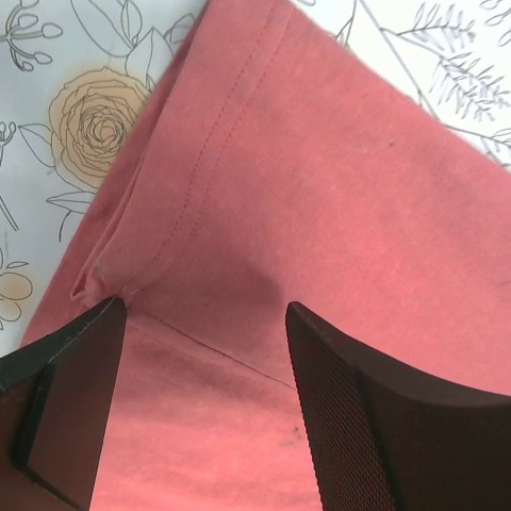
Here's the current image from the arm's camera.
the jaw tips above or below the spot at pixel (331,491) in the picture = Above
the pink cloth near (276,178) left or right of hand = Right
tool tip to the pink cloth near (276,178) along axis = 32 millimeters
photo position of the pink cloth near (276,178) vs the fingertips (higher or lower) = Higher
